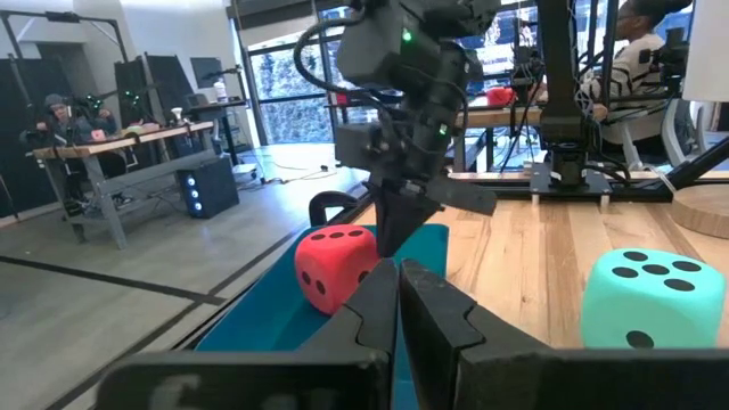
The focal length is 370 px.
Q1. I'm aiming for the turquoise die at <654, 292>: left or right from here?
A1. Should be right.

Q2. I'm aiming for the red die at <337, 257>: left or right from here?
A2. Should be left.

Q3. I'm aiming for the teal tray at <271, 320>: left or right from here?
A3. Should be left.

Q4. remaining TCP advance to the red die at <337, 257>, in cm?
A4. Approx. 25.6 cm.

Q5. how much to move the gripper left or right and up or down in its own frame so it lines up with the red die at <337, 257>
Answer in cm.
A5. The gripper should go 4.2 cm to the left and 12.9 cm down.

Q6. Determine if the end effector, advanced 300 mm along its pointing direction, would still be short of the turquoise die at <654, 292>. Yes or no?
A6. no

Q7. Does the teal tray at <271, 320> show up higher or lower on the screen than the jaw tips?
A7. In the image, the teal tray at <271, 320> appears lower than the jaw tips.

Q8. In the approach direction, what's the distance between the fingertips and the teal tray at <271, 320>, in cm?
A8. 23.0 cm more.

